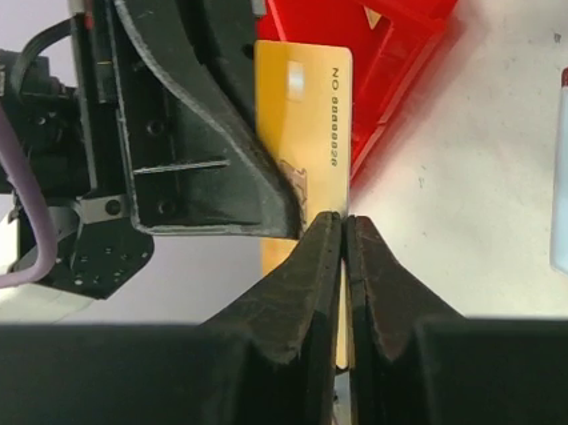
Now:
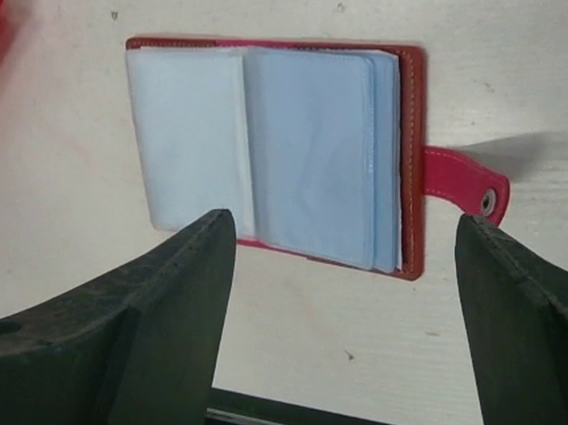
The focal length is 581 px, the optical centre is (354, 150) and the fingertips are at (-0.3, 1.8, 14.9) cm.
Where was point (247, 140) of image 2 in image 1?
out of view
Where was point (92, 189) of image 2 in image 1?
[502, 198]
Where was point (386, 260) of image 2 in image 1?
out of view
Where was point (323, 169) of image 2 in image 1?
out of view
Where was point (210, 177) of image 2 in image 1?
out of view
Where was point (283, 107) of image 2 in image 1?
out of view
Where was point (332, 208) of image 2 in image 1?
out of view
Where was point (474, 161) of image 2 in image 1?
out of view
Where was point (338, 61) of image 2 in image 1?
out of view
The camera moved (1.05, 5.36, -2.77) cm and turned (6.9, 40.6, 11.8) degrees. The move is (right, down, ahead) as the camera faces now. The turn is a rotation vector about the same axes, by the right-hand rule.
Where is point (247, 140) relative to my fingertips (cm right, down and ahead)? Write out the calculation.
Same point in image 1: out of view, so can't triangulate
Depth by eye ≈ 27.5 cm
Right of the camera = (x - centre x) * depth / focal length = (247 - 354) * 27.5 / 581 = -5.1 cm
Down from the camera = (y - centre y) * depth / focal length = (140 - 150) * 27.5 / 581 = -0.5 cm
From the fingertips = (right, down, depth) - fingertips = (-5.1, -0.5, 27.5) - (-0.3, 1.8, 14.9) = (-4.8, -2.3, 12.6) cm
Would the fingertips close on that exact spot? no
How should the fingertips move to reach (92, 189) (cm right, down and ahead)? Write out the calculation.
Same point in image 1: (502, 198)
Lens distortion: small
Corrected for the turn = (502, 198) rotated by (-6.9, -40.6, -11.8) degrees = (85, 291)
Shift in y = 291 - 189 = 102 px
Pixels from centre = 291 - 150 = 141 px
Depth = (focal length * move down - pixels from centre * move ahead) / shift = (581 * 5.36 - 141 * (-2.77)) / 102 = (3114.16 - (-390.57)) / 102 = 3504.73 / 102 = 34.4 cm
Right of the camera = (x - centre x) * depth / focal length = (92 - 354) * 34.4 / 581 = -15.5 cm
Down from the camera = (y - centre y) * depth / focal length = (189 - 150) * 34.4 / 581 = 2.3 cm
From the fingertips = (right, down, depth) - fingertips = (-15.5, 2.3, 34.4) - (-0.3, 1.8, 14.9) = (-15.2, 0.5, 19.5) cm
Would the fingertips close on that exact spot? no
